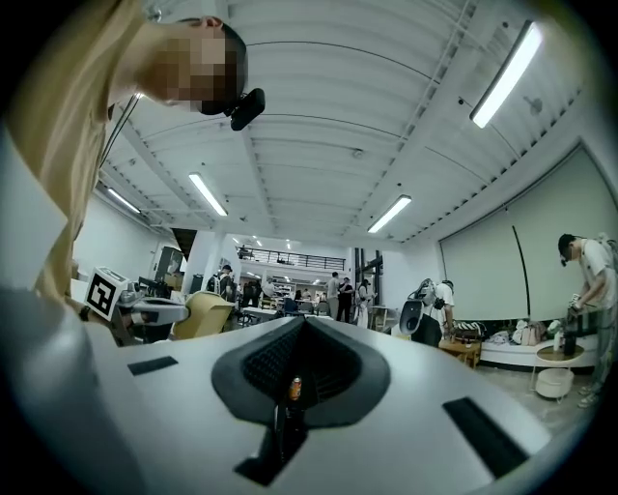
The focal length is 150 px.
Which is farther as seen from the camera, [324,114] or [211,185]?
[211,185]

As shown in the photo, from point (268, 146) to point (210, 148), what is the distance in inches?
34.94

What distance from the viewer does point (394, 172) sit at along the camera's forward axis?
173.5 cm

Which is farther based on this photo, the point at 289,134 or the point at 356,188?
the point at 356,188

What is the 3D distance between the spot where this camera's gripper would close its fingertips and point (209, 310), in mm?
245

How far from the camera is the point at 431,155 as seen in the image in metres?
1.387

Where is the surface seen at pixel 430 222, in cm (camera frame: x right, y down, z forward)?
(294.4, -54.4, 286.3)

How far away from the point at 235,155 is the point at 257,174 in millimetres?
449

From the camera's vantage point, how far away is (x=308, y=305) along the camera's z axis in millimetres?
4214

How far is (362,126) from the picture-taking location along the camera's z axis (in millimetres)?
1304

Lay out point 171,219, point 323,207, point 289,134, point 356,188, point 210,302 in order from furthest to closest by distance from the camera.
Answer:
point 171,219 > point 323,207 > point 356,188 > point 289,134 > point 210,302

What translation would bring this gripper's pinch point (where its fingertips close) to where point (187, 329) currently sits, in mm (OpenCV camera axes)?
(-230, 114, 114)

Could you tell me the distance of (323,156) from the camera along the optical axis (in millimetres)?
1786

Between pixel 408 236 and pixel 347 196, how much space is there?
2.539 metres

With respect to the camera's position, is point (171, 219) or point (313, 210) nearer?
point (313, 210)

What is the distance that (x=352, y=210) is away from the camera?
291.9 cm

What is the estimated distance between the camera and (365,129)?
1329 millimetres

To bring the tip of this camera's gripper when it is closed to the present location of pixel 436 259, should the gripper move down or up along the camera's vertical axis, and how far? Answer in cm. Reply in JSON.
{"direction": "down", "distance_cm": 27.1}

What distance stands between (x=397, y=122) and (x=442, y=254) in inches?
123.84

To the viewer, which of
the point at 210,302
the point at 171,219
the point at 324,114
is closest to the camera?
the point at 210,302

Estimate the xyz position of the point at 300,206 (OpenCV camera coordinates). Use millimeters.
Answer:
(-124, -821, 2994)

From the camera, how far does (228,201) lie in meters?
2.982

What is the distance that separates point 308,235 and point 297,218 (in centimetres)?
80.9

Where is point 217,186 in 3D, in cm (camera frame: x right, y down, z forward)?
(-173.0, -115.9, 247.9)

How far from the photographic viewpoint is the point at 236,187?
2.509 meters

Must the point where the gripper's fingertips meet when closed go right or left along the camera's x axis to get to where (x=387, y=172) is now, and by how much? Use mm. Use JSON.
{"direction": "right", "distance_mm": 1169}

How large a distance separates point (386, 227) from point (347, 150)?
7.970 ft
